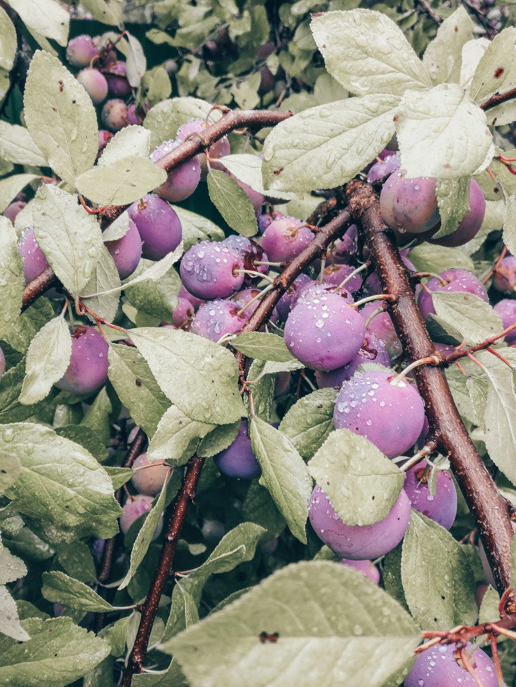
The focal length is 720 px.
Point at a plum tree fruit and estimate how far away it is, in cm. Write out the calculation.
Location: (358, 533)
Edge pixels: (310, 523), (404, 533)
Size in the image = √((404 − 310)² + (533 − 523)²) = 95 px
Real size ≈ 3.3 cm
Distance from the camera = focal length × real size / size in the image = 720 × 3.3 / 95 = 25.0 cm
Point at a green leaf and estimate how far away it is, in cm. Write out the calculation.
Location: (327, 144)
Edge pixels: (264, 175), (399, 101)
Size in the image = √((399 − 264)² + (175 − 101)²) = 154 px
Real size ≈ 5.7 cm
Distance from the camera = focal length × real size / size in the image = 720 × 5.7 / 154 = 26.6 cm
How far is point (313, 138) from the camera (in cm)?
26.6
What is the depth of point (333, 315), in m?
0.275
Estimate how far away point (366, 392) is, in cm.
25.8
